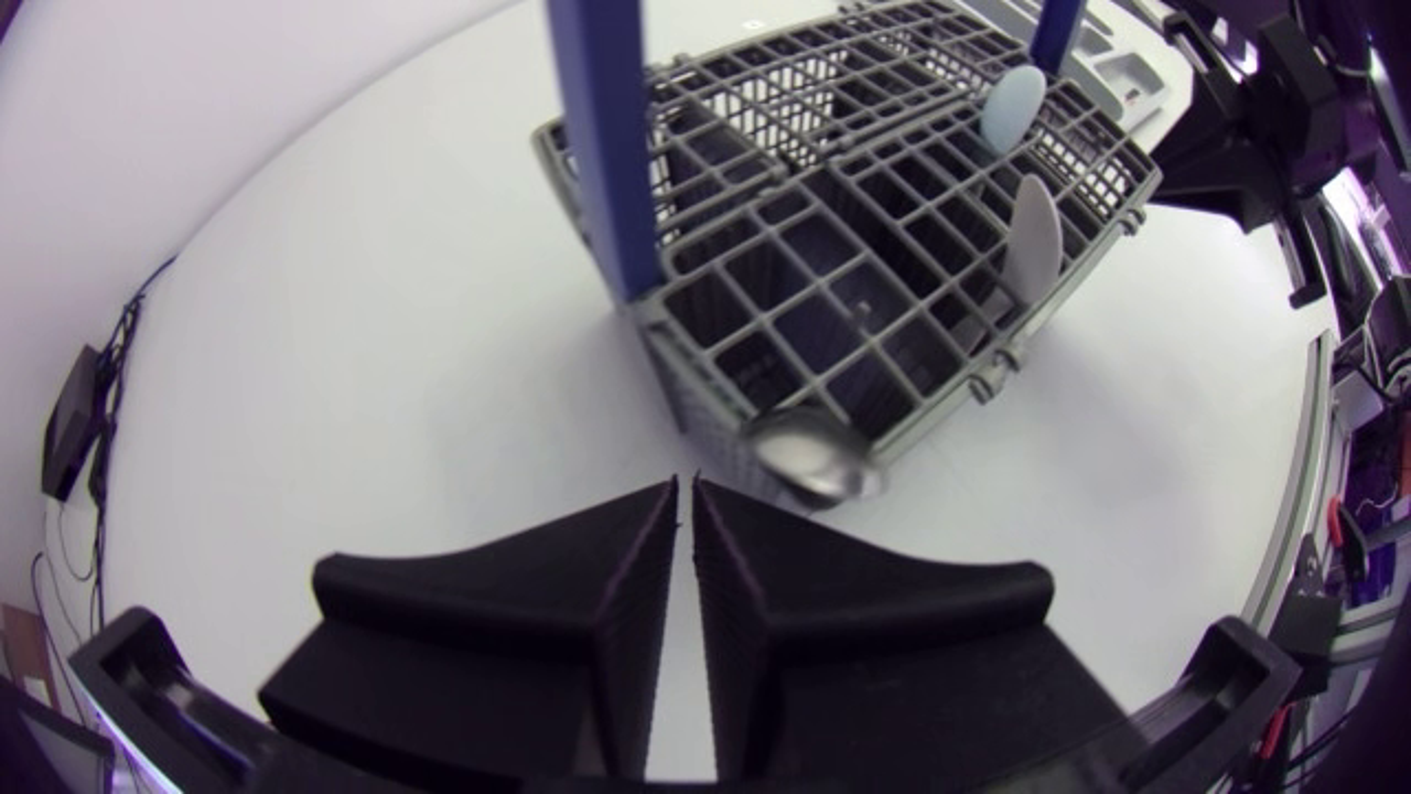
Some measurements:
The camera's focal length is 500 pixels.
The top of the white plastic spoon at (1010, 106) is 0.141 m above the tabletop.
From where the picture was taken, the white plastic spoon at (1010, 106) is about 0.132 m away.
